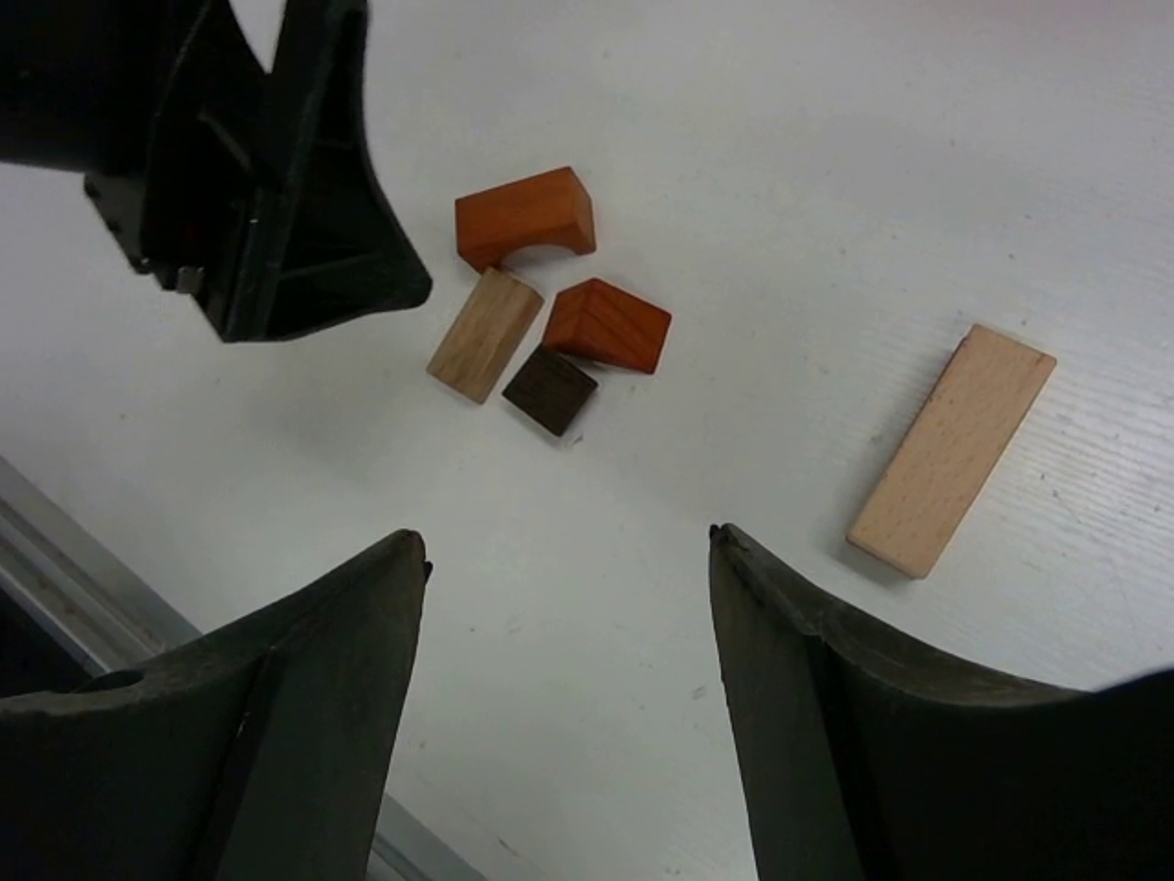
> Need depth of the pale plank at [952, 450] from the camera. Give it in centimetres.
~24.9 cm
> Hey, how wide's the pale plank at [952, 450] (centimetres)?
~3.0 cm
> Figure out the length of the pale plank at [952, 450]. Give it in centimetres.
~8.9 cm
